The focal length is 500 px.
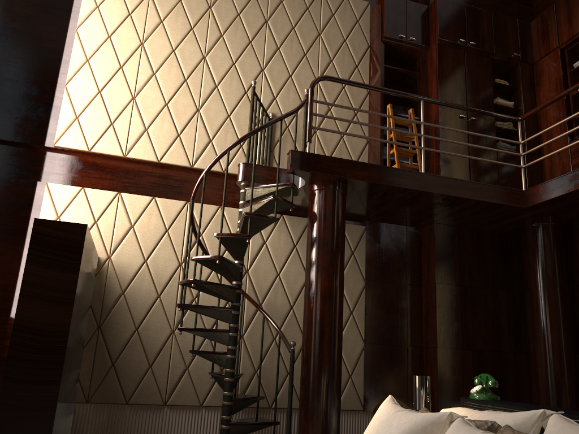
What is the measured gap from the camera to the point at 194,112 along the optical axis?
4847mm

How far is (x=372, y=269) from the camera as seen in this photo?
500 cm

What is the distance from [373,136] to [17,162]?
3.38 metres

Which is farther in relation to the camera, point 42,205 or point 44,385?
point 42,205

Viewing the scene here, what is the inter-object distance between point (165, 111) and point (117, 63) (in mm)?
631

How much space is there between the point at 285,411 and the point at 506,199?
270 centimetres

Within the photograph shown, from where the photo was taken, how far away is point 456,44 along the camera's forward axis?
5451 millimetres

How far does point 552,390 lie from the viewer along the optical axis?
168 inches

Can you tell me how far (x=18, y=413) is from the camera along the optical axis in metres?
2.79

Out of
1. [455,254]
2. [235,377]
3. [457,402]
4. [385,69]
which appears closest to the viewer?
[235,377]

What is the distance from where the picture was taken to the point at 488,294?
5.05 m

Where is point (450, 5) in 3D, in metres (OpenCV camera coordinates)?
(1.78, -2.34, 5.53)

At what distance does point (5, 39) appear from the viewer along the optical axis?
4.51m

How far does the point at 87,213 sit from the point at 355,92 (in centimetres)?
301

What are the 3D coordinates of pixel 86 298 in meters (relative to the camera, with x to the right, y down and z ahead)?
(-1.51, 0.61, 3.75)

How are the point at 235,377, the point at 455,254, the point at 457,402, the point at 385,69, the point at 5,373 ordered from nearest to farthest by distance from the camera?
the point at 5,373, the point at 235,377, the point at 457,402, the point at 455,254, the point at 385,69

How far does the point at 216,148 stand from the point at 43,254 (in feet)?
7.05

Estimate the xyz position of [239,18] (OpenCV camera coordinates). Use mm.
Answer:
(-524, -2081, 5250)

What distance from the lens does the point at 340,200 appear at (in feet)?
13.2

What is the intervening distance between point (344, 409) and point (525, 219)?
248 centimetres

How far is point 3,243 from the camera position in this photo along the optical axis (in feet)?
13.5

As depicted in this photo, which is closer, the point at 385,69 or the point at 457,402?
the point at 457,402

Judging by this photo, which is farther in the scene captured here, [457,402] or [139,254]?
[457,402]
